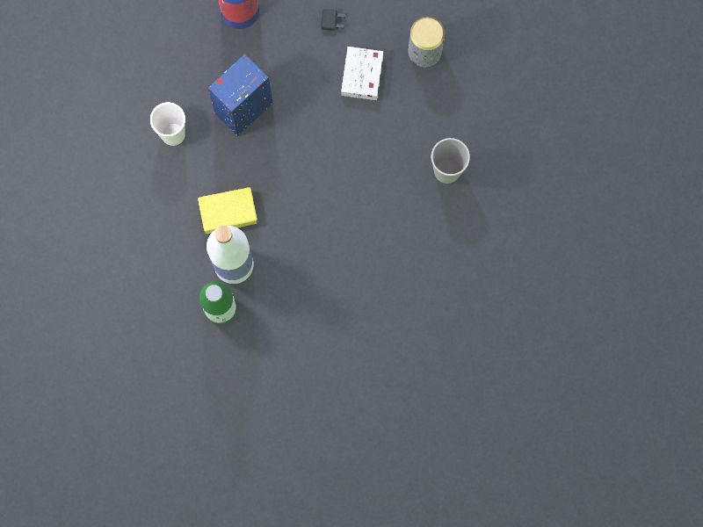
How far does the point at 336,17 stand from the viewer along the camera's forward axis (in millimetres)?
3543

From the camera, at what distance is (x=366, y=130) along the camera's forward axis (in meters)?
3.518

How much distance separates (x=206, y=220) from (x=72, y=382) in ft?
1.311

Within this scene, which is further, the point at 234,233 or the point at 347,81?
the point at 347,81

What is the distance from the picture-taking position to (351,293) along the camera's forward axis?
3459 mm

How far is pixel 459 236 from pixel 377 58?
384mm

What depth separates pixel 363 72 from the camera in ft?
11.514

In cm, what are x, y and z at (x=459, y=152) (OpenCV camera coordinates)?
(20.6, -21.2, 344.5)

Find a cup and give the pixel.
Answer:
(449, 159)

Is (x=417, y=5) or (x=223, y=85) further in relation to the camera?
(x=417, y=5)

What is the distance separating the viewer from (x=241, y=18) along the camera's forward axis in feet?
11.465

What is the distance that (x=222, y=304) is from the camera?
130.41 inches

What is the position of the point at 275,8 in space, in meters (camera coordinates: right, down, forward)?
(-0.150, -0.505, 3.563)

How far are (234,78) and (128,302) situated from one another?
48.0 cm

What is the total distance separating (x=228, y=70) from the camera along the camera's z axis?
10.993 feet

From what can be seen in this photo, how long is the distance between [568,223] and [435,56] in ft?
1.356

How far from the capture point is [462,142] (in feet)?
11.151
